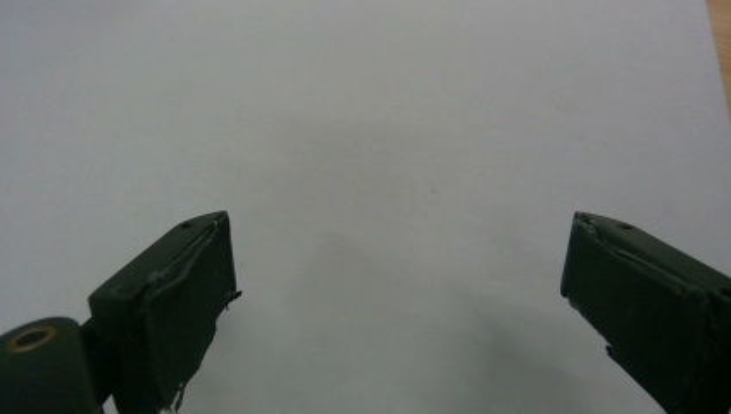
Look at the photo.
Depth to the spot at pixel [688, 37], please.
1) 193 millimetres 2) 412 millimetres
1
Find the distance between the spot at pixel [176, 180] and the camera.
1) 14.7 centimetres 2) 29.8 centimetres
1
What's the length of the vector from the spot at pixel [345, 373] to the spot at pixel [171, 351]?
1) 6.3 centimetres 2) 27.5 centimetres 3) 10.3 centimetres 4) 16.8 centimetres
1
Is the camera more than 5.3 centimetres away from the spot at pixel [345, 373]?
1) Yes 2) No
1
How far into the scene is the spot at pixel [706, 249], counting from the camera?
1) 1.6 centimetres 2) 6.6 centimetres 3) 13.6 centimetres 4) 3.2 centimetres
3
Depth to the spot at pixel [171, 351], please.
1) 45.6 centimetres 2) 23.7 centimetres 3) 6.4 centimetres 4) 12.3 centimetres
3
